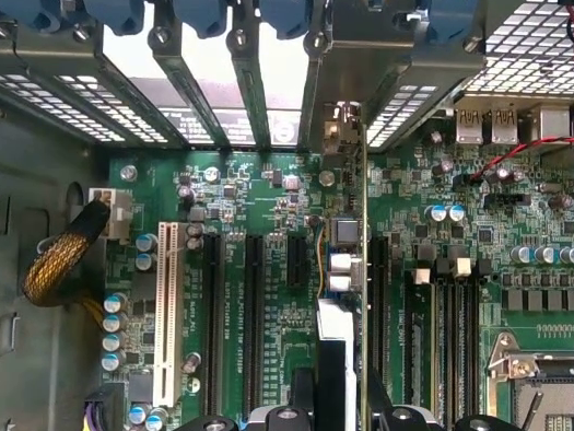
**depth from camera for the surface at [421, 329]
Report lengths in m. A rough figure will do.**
Around 0.21 m.

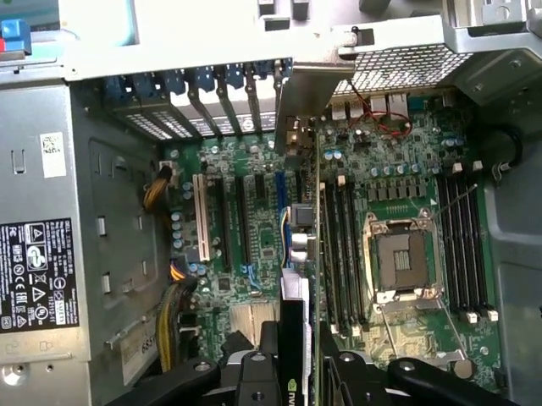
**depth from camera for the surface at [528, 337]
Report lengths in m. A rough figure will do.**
Around 0.30 m.

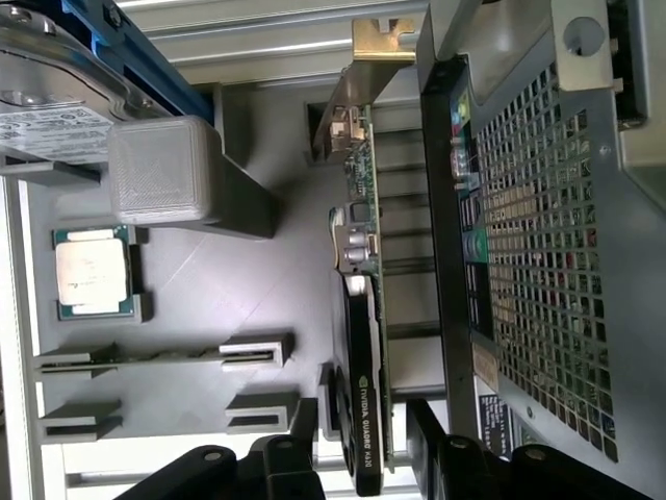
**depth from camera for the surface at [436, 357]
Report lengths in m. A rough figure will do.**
Around 0.25 m.

